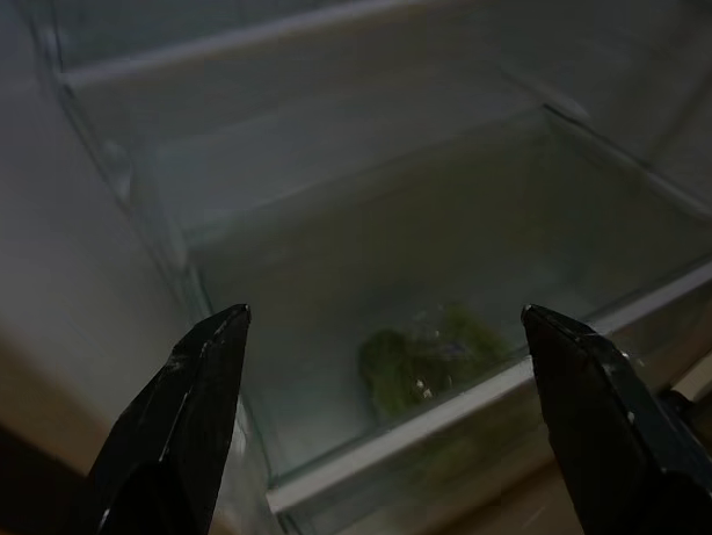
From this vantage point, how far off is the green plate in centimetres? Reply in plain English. I don't see the green plate anywhere in the frame.
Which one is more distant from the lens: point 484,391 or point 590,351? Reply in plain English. From the camera's viewpoint, the farther of point 484,391 and point 590,351 is point 484,391.
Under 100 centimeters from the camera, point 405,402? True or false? True.
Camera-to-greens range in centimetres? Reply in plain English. The estimated depth of the greens from the camera is 51.3 centimeters.
